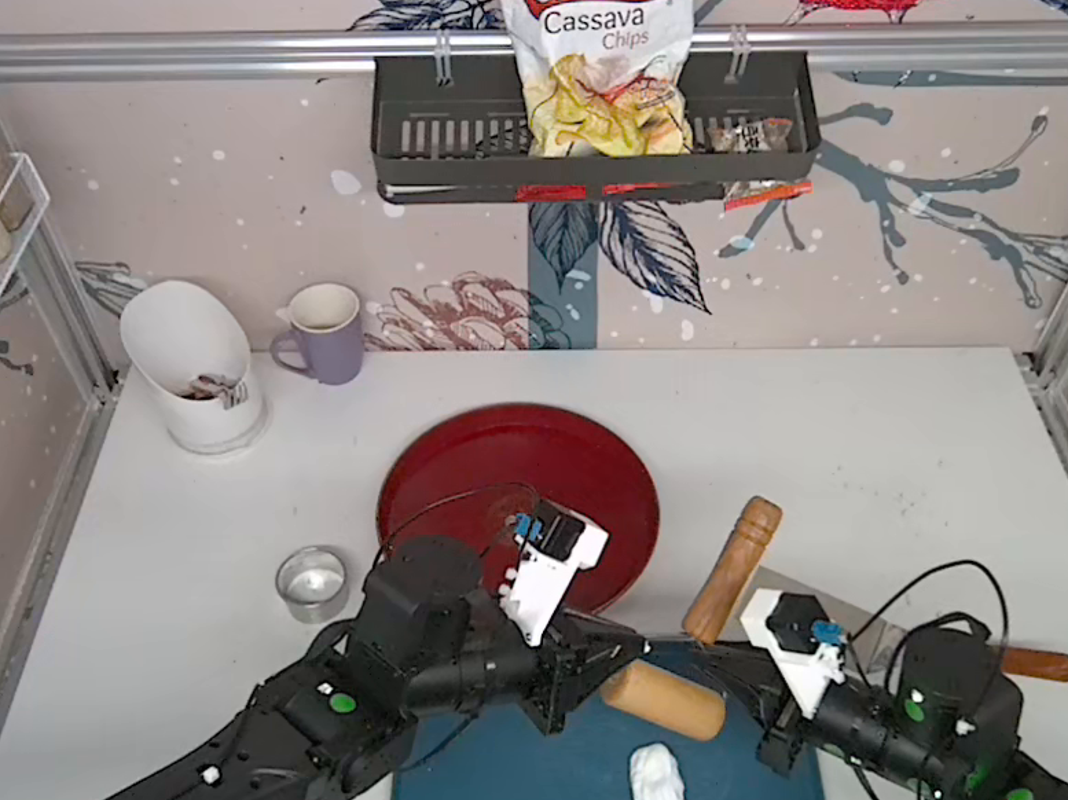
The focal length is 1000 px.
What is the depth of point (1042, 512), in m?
1.100
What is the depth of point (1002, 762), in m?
0.644
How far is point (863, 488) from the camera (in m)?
1.122
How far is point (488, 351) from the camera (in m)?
1.270
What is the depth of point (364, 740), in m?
0.579
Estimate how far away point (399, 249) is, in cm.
116.5
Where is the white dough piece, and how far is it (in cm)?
(657, 785), 87.3 cm
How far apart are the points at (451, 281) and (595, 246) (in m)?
0.179
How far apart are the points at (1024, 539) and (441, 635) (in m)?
0.750
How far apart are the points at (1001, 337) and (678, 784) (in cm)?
74.6
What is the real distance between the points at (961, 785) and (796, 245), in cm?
72.6
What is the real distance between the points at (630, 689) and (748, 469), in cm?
45.5
